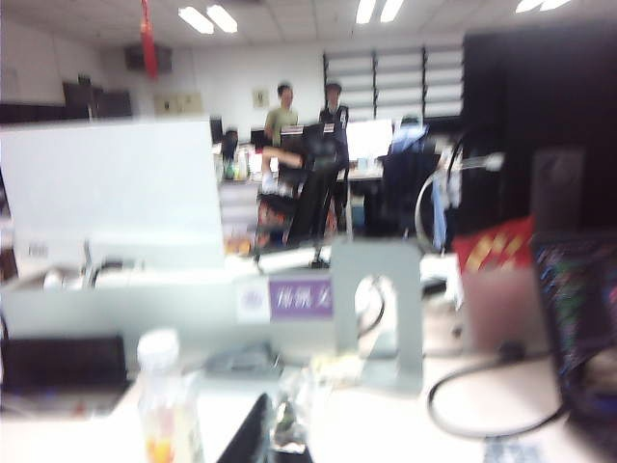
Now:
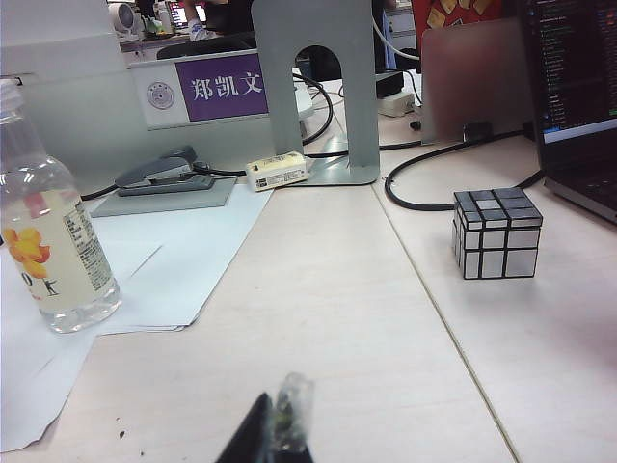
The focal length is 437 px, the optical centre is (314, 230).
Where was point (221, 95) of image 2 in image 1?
[297, 306]
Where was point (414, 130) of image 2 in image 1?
[455, 338]
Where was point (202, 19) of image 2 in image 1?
[275, 173]
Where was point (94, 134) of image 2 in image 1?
[196, 324]
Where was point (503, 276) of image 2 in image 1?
out of view
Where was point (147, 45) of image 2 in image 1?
[225, 187]
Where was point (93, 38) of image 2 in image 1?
[205, 244]
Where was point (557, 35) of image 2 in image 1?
[569, 303]
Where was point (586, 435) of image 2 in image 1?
out of view
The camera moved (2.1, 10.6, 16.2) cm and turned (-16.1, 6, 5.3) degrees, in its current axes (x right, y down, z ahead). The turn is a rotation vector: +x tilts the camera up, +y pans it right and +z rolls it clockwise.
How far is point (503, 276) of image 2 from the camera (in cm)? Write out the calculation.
Match in image 1: out of view, so can't triangulate
Estimated depth ≈ 37.3 cm
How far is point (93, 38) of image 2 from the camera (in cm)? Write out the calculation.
Match in image 1: (205, 244)
Lens distortion: small
Corrected for the turn = (205, 244) rotated by (16.1, -6, -5.3) degrees = (147, 130)
Shift in y = 130 − 38 = 92 px
Pixels from centre = 130 − 230 = -100 px
Depth = (focal length × move down − pixels from centre × move ahead) / shift = (437 × 10.6 − (-100) × 16.2) / 92 = (4632.2 − (-1620)) / 92 = 6252.2 / 92 = 68.0 cm
